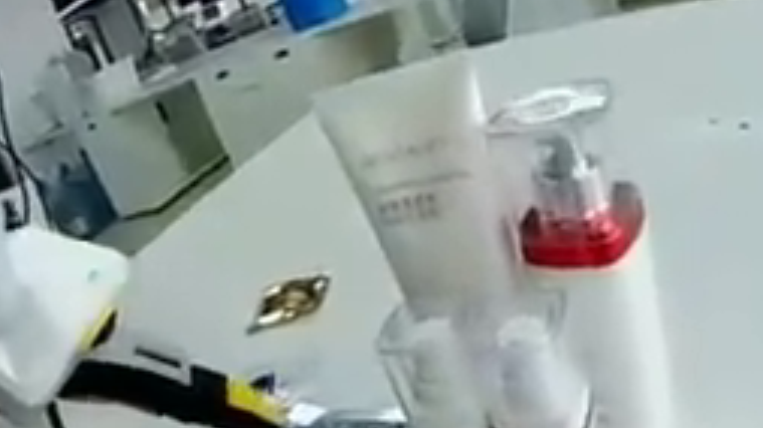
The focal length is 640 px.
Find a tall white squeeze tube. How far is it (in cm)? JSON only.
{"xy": [408, 128], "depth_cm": 20.8}
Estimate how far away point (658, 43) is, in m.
0.78
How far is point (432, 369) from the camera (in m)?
0.19
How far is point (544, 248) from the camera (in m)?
0.20
